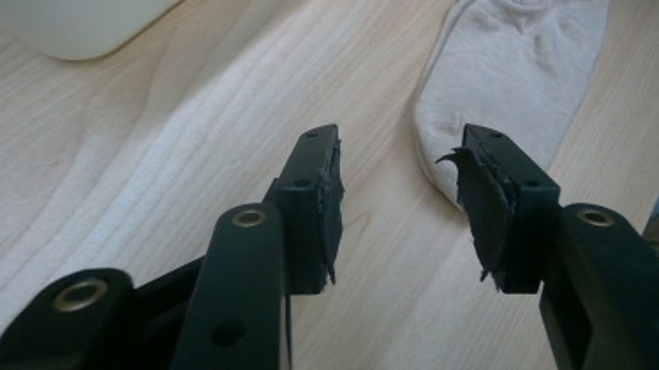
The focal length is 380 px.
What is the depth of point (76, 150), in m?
0.168
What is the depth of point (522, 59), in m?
0.223
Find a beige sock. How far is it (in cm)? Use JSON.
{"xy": [506, 74], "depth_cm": 21.8}
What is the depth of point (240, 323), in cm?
5.3
